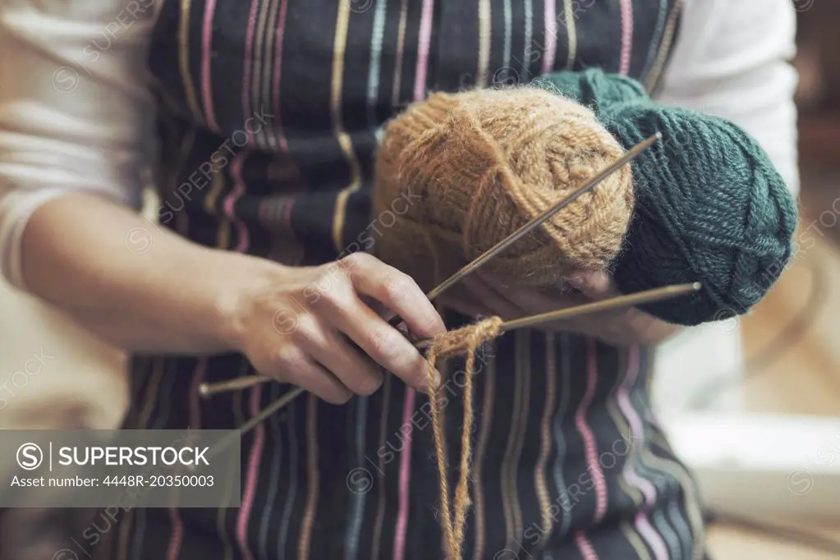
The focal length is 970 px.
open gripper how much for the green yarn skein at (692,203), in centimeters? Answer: The breadth of the green yarn skein at (692,203) is about 10.1 cm.
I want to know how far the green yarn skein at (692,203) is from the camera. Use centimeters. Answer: In this image, the depth of the green yarn skein at (692,203) is roughly 50.6 cm.
